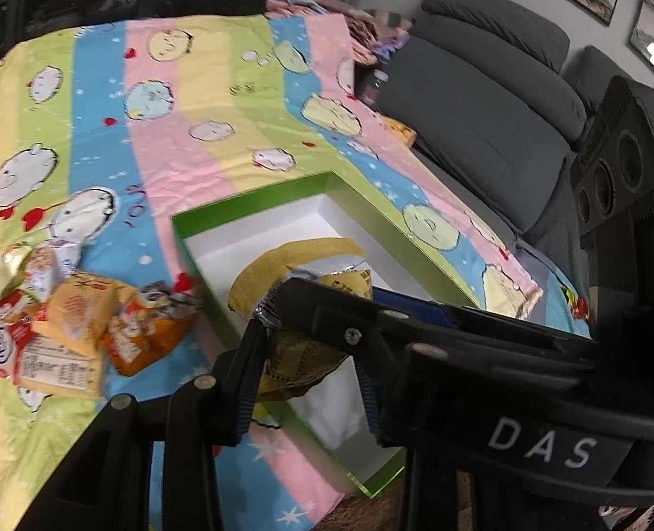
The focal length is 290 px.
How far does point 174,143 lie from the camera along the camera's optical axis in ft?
1.307

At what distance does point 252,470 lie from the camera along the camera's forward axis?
0.178m

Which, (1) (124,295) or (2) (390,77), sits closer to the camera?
(1) (124,295)

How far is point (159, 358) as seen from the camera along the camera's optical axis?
7.82 inches

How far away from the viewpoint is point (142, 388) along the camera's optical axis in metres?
0.189

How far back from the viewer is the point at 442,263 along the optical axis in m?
0.419

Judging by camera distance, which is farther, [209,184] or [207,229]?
[209,184]

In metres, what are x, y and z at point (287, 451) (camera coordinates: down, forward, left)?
(0.151, 0.196, 0.030)

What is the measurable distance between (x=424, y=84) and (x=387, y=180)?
420 mm

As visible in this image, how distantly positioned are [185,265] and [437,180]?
60.6cm

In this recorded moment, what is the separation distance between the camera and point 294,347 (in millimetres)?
103

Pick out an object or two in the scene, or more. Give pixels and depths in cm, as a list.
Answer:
- grey sofa (491,104): 63.5 cm
- striped cartoon cloth (172,114): 45.6 cm

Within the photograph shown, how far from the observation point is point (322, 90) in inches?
25.47

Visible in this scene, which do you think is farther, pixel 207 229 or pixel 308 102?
pixel 308 102

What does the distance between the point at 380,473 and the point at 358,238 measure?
25.7 cm

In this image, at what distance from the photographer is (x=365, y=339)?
7.5 centimetres

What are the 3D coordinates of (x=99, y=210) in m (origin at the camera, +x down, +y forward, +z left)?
(-0.069, 0.277, 0.288)

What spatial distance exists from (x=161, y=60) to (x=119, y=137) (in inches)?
8.03
